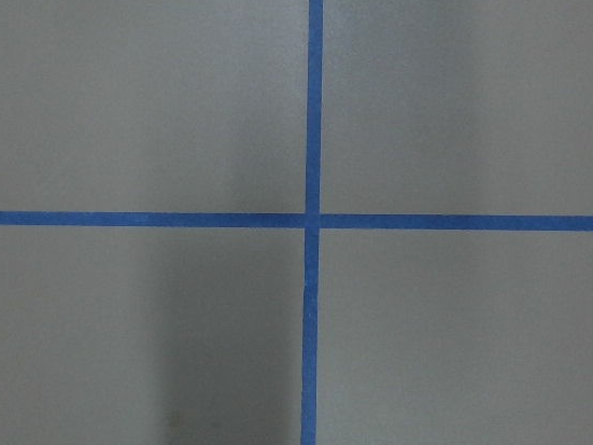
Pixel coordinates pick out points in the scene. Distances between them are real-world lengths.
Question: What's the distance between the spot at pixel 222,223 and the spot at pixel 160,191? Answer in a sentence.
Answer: The spot at pixel 222,223 and the spot at pixel 160,191 are 5.0 centimeters apart.

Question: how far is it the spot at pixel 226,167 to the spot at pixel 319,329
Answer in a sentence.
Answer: The spot at pixel 226,167 and the spot at pixel 319,329 are 12.8 centimeters apart.

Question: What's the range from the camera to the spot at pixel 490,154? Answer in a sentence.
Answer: In camera coordinates, the spot at pixel 490,154 has a depth of 33.4 centimeters.

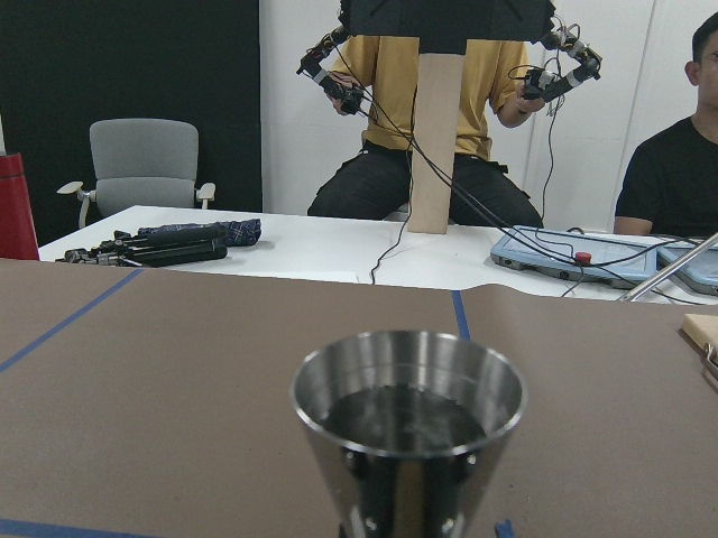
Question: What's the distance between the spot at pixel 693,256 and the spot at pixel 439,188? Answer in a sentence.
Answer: The spot at pixel 693,256 and the spot at pixel 439,188 are 52.2 centimeters apart.

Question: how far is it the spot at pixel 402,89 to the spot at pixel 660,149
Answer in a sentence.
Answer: The spot at pixel 402,89 and the spot at pixel 660,149 are 74.8 centimeters apart.

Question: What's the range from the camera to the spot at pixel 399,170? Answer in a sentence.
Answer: In camera coordinates, the spot at pixel 399,170 has a depth of 153.9 centimeters.

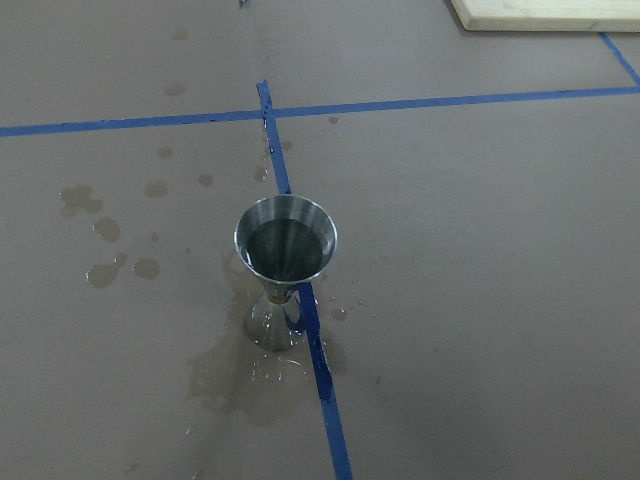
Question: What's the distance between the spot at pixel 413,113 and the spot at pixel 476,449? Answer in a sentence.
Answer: The spot at pixel 413,113 and the spot at pixel 476,449 are 28.6 centimeters apart.

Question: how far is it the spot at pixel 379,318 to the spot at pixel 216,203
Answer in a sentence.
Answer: The spot at pixel 379,318 and the spot at pixel 216,203 are 15.1 centimeters apart.

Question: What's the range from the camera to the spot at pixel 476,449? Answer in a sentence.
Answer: In camera coordinates, the spot at pixel 476,449 has a depth of 29.3 centimeters.

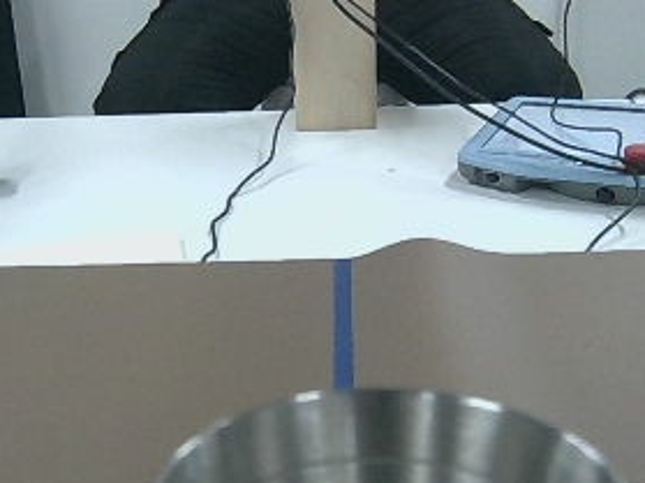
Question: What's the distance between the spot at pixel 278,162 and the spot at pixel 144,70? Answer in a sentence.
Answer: The spot at pixel 278,162 and the spot at pixel 144,70 are 35.7 centimeters apart.

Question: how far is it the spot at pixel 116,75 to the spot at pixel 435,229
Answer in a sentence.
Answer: The spot at pixel 116,75 and the spot at pixel 435,229 are 63.0 centimeters apart.

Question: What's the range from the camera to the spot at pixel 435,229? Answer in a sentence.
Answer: In camera coordinates, the spot at pixel 435,229 has a depth of 95.7 centimeters.

